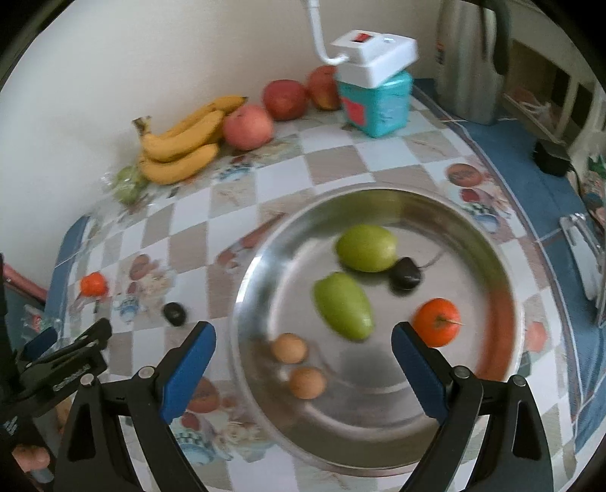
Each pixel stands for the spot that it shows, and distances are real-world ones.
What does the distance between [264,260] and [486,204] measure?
0.779 ft

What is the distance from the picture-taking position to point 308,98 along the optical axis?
1.010ft

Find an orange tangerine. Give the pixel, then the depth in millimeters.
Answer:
(436, 321), 135 millimeters

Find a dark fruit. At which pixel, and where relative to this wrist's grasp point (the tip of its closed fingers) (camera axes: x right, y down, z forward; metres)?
(405, 273), offset (0.078, -0.026, 0.038)

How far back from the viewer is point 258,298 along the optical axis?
7.55 inches

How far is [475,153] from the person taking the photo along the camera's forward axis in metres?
0.217

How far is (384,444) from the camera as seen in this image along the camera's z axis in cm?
12.2

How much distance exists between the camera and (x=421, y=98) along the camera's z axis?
0.290 m

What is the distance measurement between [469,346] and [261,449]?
0.193 meters

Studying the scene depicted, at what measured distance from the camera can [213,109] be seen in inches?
11.62

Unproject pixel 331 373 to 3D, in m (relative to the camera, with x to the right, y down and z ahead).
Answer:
(0.023, 0.090, 0.168)

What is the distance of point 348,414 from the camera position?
0.149m

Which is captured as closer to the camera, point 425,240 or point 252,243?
point 425,240

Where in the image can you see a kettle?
(466, 56)

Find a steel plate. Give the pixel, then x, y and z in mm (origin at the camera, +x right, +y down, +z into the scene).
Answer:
(489, 265), at (153, 4, 146)

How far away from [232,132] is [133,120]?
20.7 centimetres

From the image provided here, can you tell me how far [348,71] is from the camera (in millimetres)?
180

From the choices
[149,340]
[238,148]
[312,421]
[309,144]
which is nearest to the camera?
[312,421]

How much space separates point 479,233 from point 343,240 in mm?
118

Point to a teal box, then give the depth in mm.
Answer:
[378,101], 211 mm

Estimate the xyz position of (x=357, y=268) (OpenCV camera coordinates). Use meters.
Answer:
(0.044, 0.007, 0.183)

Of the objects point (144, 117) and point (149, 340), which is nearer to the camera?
point (149, 340)
